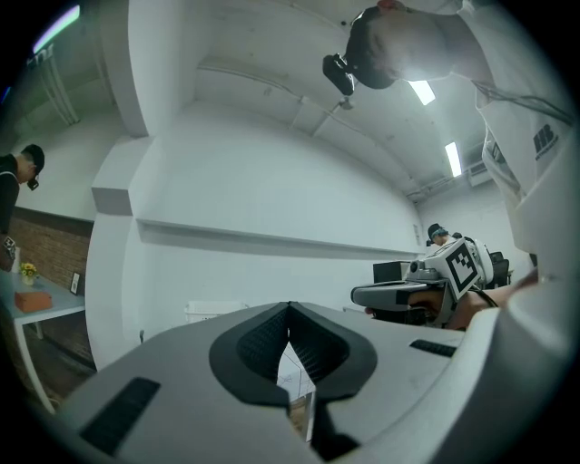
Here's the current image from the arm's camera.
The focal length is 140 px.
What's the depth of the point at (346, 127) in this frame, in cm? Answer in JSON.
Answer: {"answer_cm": 177.2}
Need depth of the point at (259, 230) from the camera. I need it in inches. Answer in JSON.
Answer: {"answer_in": 45.3}
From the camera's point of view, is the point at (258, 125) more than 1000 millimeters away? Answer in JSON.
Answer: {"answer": true}
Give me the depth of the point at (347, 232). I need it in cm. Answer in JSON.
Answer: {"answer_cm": 162.7}
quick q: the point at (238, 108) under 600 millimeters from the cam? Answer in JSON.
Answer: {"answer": false}
